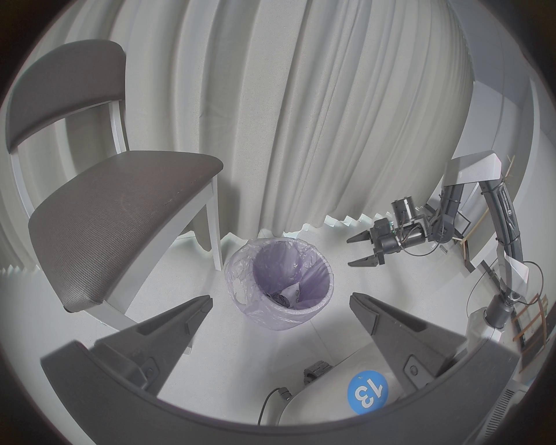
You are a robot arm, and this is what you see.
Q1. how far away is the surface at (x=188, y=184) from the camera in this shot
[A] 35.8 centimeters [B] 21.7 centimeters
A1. B

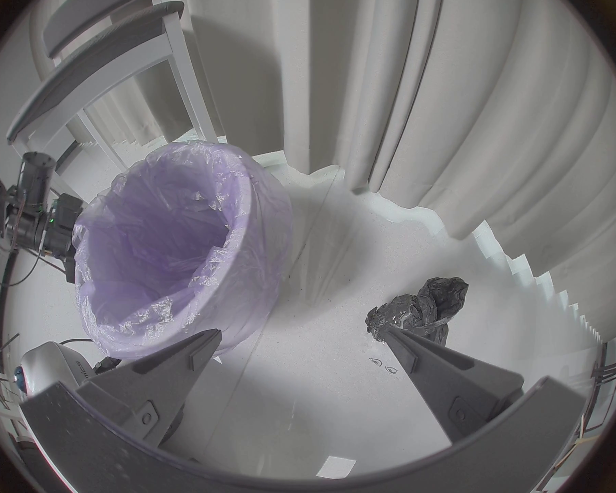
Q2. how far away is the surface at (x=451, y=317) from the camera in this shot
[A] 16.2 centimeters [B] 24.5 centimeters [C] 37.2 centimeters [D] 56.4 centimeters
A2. A

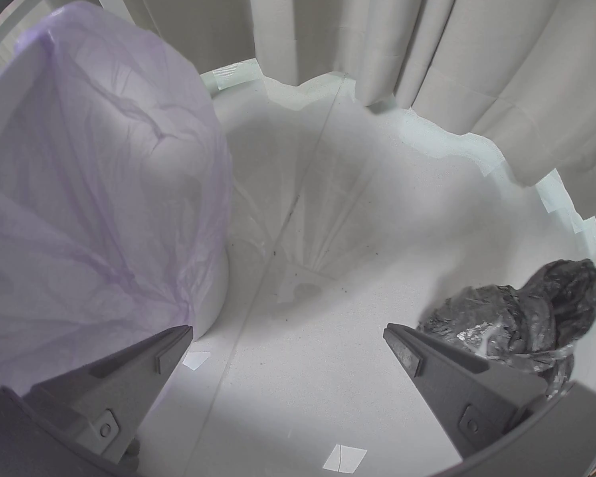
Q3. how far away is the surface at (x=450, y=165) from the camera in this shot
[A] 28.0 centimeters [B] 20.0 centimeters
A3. A

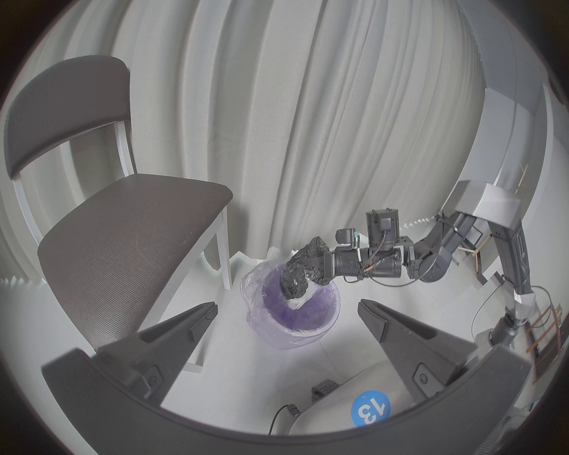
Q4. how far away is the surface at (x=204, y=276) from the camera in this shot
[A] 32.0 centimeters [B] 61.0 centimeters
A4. B

